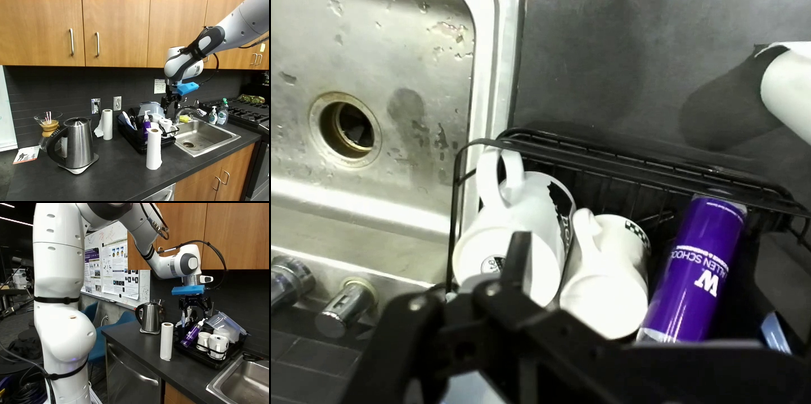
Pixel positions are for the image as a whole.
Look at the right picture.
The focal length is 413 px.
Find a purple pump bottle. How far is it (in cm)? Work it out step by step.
Pixel: (696, 264)
Opposite edges: (667, 260), (724, 282)
Apparent size = √((724 - 667)² + (282 - 260)²) = 61 px
True size ≈ 4.5 cm
Depth = focal length · true size / apparent size = 413 · 4.5 / 61 = 30.5 cm
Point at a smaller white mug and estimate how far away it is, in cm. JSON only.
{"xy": [613, 292], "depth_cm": 32.2}
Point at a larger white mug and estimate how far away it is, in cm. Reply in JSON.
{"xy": [541, 215], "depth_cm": 32.1}
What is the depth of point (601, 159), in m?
0.361
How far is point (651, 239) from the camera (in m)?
0.425
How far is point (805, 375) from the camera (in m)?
0.076
